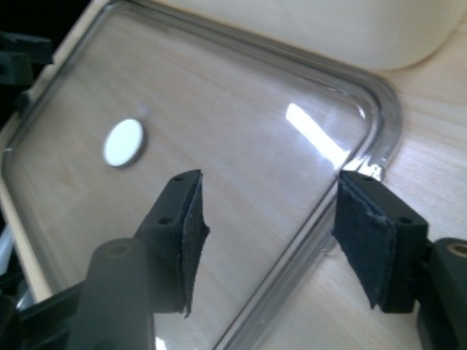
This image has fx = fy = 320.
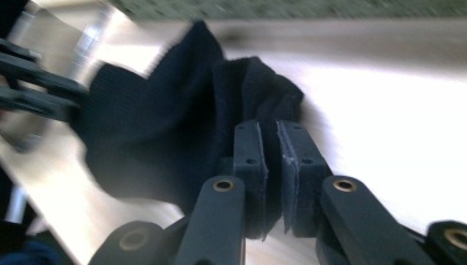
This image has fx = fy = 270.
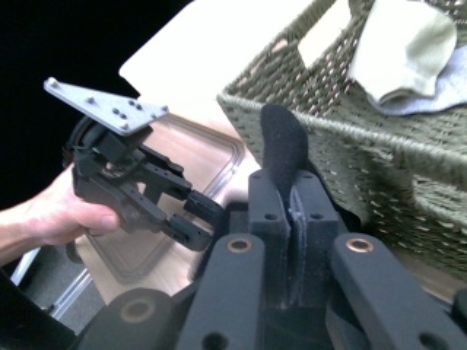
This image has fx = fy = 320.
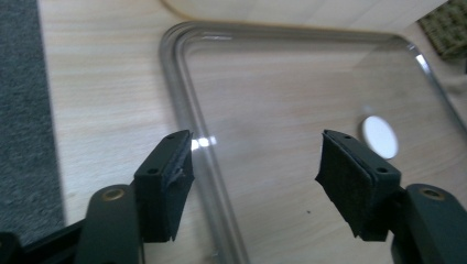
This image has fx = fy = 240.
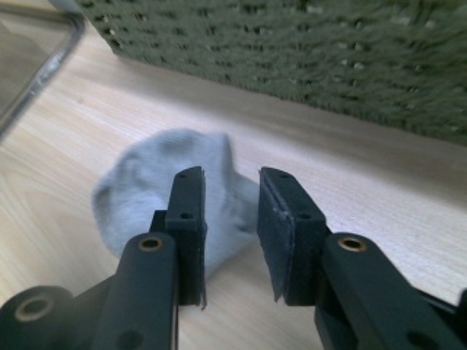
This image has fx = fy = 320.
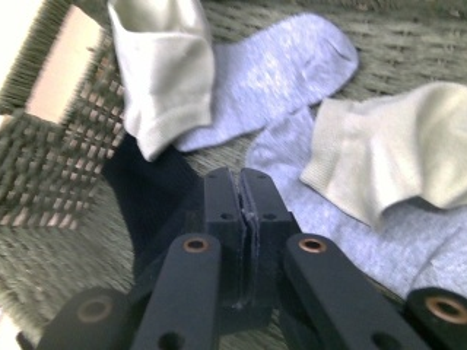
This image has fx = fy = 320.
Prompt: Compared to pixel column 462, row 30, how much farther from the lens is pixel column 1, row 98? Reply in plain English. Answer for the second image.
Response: By about 11.3 centimetres.

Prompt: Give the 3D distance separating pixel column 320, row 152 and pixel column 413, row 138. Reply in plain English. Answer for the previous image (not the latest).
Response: Around 4.1 centimetres, point to point.

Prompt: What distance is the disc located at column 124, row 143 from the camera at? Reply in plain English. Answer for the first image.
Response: 21.8 centimetres or so.

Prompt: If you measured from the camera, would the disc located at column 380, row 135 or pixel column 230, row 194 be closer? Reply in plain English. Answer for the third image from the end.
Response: Pixel column 230, row 194 is closest.

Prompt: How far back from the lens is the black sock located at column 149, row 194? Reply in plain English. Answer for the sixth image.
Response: Somewhere near 24.9 centimetres.

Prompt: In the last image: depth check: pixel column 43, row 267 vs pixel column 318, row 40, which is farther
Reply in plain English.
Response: I think pixel column 318, row 40.

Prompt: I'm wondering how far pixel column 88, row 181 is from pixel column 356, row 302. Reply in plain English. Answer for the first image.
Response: Best guess: 19.5 centimetres.

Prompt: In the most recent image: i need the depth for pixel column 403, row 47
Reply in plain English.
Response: The camera is 20.9 centimetres from pixel column 403, row 47.

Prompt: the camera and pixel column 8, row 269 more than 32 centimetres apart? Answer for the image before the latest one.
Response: No.

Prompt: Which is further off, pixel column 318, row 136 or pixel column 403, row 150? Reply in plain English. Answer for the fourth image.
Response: I think pixel column 403, row 150.

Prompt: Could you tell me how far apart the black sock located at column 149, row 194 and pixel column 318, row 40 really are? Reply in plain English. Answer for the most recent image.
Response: It's about 16.6 centimetres.

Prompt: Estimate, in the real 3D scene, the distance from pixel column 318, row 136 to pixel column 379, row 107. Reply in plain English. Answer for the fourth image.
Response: Roughly 8.7 centimetres in a straight line.

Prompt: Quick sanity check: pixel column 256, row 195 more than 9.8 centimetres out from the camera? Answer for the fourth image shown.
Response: Yes.

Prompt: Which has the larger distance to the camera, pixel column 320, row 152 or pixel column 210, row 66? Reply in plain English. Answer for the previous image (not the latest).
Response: Pixel column 210, row 66 is the farther one.

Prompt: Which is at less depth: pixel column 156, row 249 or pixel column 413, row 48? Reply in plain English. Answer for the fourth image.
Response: pixel column 156, row 249

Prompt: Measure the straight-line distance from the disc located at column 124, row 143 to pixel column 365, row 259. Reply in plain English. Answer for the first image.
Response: They're about 18.0 centimetres apart.

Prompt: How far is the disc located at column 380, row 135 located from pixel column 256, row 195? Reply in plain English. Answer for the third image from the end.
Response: Around 12.1 centimetres.

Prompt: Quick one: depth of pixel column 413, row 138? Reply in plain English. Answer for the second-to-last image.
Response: Approximately 15.3 centimetres.

